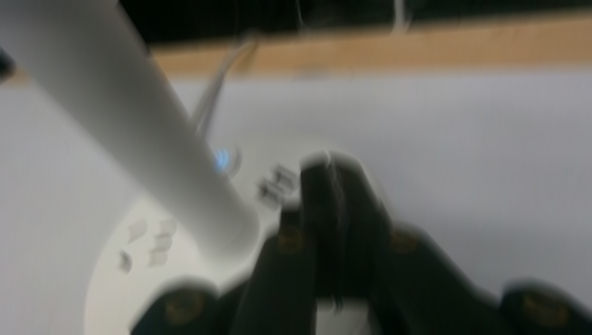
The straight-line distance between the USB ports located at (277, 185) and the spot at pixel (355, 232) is 0.061 m.
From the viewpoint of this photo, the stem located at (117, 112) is 0.070 m away.
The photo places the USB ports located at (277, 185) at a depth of 0.132 m.
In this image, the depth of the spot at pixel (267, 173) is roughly 0.138 m.
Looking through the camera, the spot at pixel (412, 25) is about 1.514 m away.
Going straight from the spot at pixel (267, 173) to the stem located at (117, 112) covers 0.075 m.
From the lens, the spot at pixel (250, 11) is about 1.471 m away.
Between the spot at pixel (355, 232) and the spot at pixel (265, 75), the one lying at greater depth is the spot at pixel (265, 75).
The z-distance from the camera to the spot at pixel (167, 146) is 0.080 m.
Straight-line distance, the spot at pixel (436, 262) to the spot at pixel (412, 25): 1.677 m.
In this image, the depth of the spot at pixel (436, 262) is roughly 0.064 m.
